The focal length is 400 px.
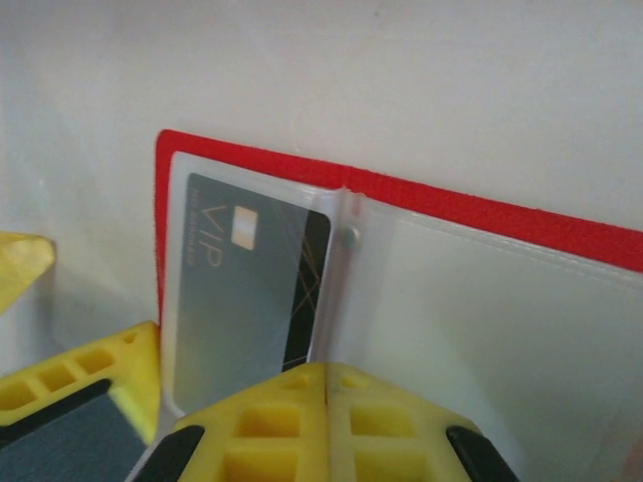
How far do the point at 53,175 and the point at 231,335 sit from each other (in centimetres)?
13.8

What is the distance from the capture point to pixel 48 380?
0.119 metres

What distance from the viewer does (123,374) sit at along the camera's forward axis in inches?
4.89

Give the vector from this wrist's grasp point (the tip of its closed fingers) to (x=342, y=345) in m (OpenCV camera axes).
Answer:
(0.005, -0.004, 0.017)

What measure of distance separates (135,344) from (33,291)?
0.446 ft

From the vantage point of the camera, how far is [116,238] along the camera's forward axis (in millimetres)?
171

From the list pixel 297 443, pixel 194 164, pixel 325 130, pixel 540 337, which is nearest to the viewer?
pixel 297 443

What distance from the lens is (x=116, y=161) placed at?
0.535 feet

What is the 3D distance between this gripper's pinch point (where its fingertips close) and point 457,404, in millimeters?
33

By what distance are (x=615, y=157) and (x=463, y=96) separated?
3.1 cm

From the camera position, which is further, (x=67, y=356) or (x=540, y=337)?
(x=67, y=356)

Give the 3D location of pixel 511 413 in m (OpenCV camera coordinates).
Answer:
(0.043, 0.039, 0.088)

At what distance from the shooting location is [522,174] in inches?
3.19

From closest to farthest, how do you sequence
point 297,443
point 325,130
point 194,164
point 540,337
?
1. point 297,443
2. point 540,337
3. point 325,130
4. point 194,164

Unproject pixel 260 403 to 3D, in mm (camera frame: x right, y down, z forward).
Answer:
(-11, 30, 72)

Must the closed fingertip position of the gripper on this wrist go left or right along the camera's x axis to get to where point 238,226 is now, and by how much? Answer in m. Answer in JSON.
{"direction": "left", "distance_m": 0.027}

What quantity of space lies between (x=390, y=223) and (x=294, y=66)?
0.051 m

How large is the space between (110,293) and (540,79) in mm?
182

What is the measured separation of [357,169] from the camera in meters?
0.102

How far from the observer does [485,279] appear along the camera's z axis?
0.088 m

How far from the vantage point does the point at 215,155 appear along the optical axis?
129 mm

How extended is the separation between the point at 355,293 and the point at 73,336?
6.91 inches

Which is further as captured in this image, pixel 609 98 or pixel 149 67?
pixel 149 67

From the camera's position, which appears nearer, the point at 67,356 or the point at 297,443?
the point at 297,443

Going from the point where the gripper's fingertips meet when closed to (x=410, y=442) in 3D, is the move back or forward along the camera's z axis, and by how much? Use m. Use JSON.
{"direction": "back", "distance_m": 0.033}

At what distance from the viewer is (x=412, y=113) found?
92 millimetres

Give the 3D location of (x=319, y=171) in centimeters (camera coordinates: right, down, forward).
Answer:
(0.0, -1.9, 10.8)
